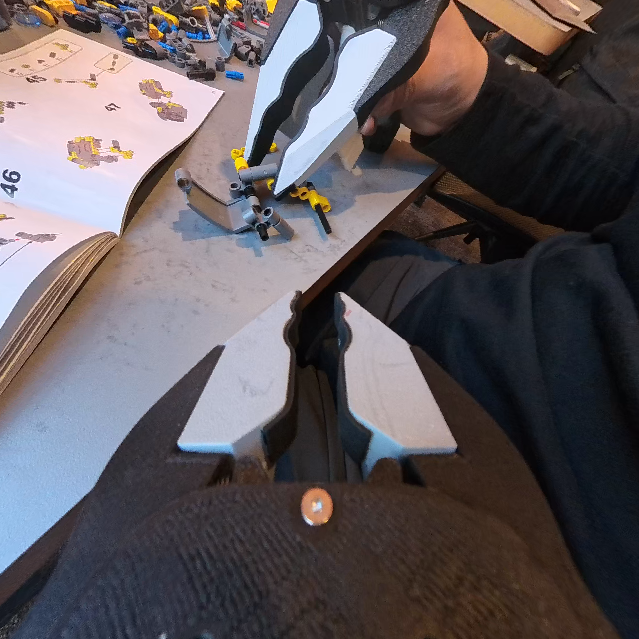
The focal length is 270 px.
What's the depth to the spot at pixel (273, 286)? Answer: Approx. 0.157 m
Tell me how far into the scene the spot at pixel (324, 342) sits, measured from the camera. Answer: Approx. 0.284 m
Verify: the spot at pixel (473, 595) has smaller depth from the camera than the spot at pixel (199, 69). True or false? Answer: True
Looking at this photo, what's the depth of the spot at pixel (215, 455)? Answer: Approx. 0.062 m
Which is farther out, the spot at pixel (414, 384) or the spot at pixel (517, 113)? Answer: The spot at pixel (517, 113)
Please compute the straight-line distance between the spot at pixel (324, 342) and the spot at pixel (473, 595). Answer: Approx. 0.245 m
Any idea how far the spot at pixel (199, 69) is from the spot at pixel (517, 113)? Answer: Approx. 0.272 m
